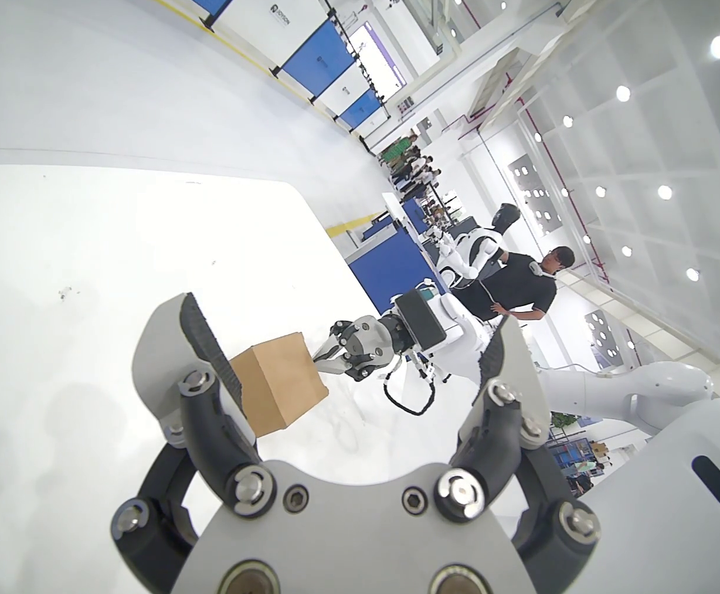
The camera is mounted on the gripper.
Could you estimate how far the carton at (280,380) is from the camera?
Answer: 0.27 m
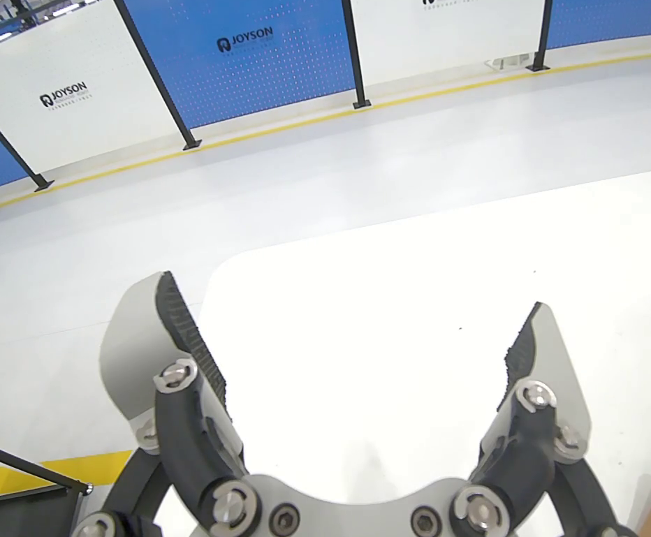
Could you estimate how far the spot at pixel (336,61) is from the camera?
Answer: 2.48 m
